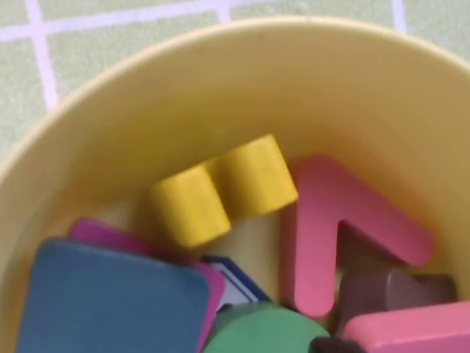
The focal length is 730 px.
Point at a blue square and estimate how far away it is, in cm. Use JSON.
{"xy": [105, 334], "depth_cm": 12.9}
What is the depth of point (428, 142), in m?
0.13
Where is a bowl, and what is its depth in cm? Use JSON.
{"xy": [166, 99], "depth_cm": 12.3}
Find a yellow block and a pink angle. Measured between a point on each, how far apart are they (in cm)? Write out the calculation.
Yellow block: at (226, 190), depth ≈ 12.9 cm
Pink angle: at (334, 225), depth ≈ 15.0 cm
Offset in the image plane ≈ 2.4 cm
Depth offset = 15.0 − 12.9 = 2.1 cm
Total distance = √(offset in the image plane² + depth offset²) = √(2.4² + 2.1²) = 3.2 cm
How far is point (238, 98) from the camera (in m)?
0.13
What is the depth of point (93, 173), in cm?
13.5
